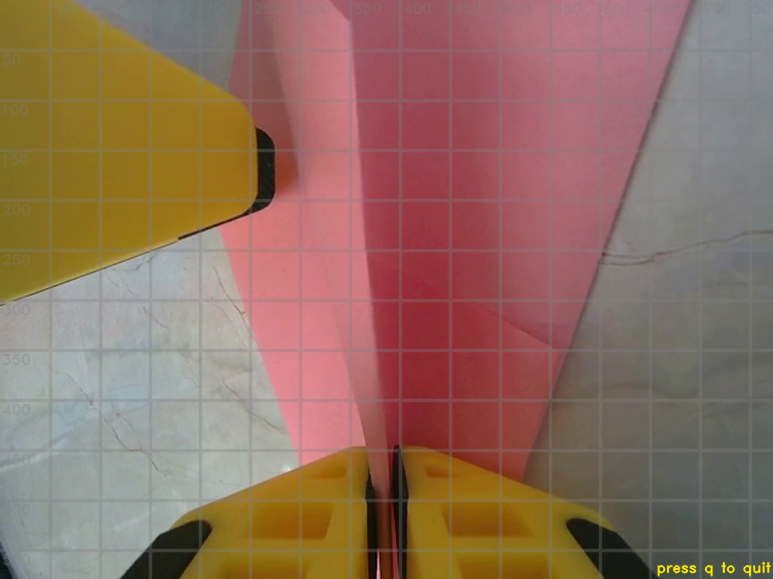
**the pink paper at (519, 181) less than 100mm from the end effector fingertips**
Yes

